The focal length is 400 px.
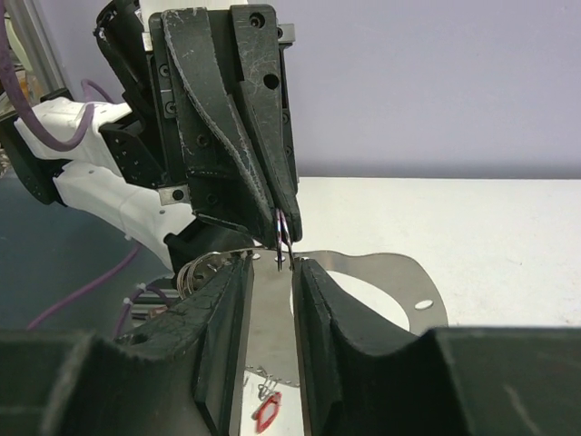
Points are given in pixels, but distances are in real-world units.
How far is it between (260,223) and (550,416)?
12.2 centimetres

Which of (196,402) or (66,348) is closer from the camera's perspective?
(66,348)

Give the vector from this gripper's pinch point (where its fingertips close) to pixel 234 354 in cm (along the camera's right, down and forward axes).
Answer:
(-0.8, 2.0, -4.0)

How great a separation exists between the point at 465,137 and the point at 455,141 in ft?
0.054

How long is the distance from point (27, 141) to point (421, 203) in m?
0.570

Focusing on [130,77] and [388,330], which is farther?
[130,77]

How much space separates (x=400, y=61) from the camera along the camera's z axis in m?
0.580

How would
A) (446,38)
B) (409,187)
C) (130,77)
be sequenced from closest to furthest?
(130,77)
(446,38)
(409,187)

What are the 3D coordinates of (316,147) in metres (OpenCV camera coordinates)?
(0.045, -0.123, 0.689)

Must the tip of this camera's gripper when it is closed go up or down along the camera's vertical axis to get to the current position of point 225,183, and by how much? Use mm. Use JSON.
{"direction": "up", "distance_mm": 35}

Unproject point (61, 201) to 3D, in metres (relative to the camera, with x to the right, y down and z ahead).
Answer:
(-0.295, -0.022, 0.496)

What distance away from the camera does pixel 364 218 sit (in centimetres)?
64.1

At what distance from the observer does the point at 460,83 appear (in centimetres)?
60.6

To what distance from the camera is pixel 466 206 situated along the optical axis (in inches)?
26.24

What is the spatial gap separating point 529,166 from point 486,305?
33.6 cm

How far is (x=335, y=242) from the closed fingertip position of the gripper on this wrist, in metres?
0.458

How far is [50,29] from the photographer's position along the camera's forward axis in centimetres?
55.6

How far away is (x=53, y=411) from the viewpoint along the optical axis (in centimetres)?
3.0

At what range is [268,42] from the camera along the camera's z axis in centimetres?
18.7

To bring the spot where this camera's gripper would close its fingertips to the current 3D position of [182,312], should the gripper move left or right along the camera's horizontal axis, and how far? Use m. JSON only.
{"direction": "left", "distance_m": 0.018}

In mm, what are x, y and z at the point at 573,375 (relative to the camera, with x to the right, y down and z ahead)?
(23, 13, 33)

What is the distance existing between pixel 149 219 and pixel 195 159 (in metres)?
0.262

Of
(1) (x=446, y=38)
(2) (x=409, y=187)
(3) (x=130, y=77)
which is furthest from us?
(2) (x=409, y=187)

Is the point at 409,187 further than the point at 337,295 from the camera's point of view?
Yes

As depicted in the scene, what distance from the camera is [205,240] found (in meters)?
0.410

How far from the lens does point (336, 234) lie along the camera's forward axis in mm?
613

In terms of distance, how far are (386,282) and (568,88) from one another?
1.377 feet
